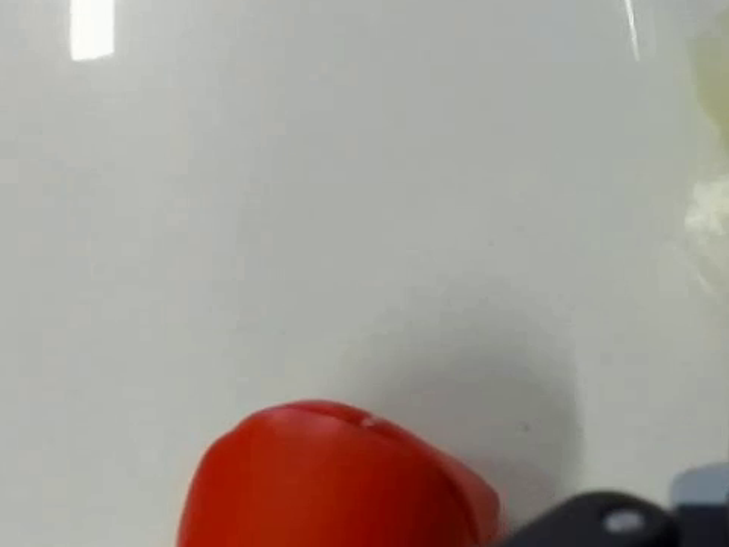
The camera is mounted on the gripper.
please estimate depth for the spot at pixel [288, 238]
Give it in cm.
Answer: about 27.7 cm
What's the z-distance of the spot at pixel [678, 221] from the camera, in cm?
Answer: about 24.9 cm
So how far away from us is the spot at pixel [99, 214] in this picture, in cm?
Answer: about 29.6 cm
depth of the spot at pixel [531, 356]
Give it in cm.
Answer: about 24.7 cm
What's the z-distance of the spot at pixel [708, 190] from the camera, in cm?
Answer: about 25.0 cm
For this image, determine the depth of the spot at pixel [384, 147]. Give it in cm.
Answer: about 27.9 cm
If I'm looking through this camera, how far away is the spot at pixel [219, 46], in cm?
Answer: about 30.6 cm
